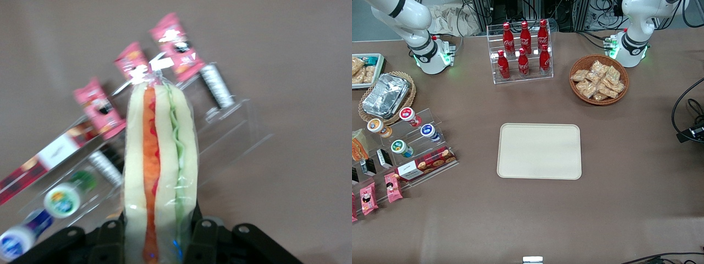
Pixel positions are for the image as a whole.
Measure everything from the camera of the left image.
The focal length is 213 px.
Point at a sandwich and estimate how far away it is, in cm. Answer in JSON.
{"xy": [159, 182], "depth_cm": 14.0}
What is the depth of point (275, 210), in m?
0.53
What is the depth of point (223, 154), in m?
0.51
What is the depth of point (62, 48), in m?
0.48
